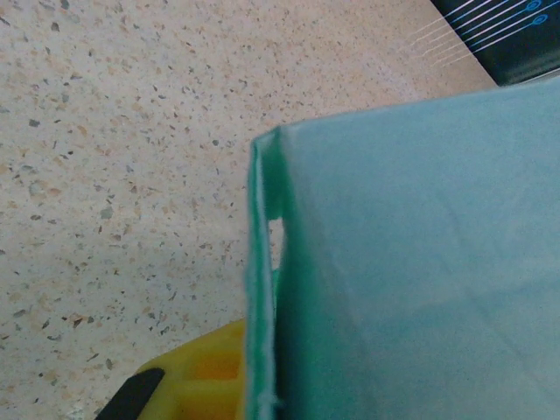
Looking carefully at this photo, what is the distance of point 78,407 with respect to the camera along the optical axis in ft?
0.367

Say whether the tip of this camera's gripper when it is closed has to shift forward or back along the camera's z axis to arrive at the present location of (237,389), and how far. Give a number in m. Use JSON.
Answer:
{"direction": "back", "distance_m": 0.036}

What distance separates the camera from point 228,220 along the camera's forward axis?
0.545 ft

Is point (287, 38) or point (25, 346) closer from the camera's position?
point (25, 346)

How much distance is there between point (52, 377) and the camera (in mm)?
108

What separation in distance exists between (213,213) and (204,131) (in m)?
0.041

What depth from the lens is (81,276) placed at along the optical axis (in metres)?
0.119

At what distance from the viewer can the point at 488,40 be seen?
54.3 cm

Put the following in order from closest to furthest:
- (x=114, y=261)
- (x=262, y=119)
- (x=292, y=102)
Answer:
1. (x=114, y=261)
2. (x=262, y=119)
3. (x=292, y=102)

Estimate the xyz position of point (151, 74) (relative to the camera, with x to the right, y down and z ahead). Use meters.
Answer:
(-0.058, -0.061, 0.152)

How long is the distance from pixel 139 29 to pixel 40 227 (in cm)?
9.7

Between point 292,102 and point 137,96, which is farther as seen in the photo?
point 292,102

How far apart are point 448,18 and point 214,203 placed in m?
0.526

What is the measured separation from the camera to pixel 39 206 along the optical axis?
0.376 feet

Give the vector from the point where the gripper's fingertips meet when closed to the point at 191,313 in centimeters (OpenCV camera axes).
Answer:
(-3.9, 1.0, 5.1)

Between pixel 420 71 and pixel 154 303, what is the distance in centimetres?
36.8

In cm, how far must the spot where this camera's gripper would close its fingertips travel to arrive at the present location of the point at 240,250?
7.8

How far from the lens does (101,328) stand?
0.121m

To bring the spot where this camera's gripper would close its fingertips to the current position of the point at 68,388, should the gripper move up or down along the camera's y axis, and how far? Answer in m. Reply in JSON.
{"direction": "down", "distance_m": 0.025}

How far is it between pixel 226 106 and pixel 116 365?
0.418ft

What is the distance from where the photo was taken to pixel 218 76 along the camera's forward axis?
0.583 feet

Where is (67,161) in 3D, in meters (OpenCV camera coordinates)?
(-0.077, -0.018, 0.123)

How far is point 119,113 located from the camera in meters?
0.139

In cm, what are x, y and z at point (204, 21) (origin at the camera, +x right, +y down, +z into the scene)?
(-4.0, -9.9, 17.8)

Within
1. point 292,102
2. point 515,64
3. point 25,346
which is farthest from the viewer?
point 515,64

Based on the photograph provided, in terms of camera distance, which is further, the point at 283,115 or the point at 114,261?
the point at 283,115

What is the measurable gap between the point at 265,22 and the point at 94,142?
0.137 m
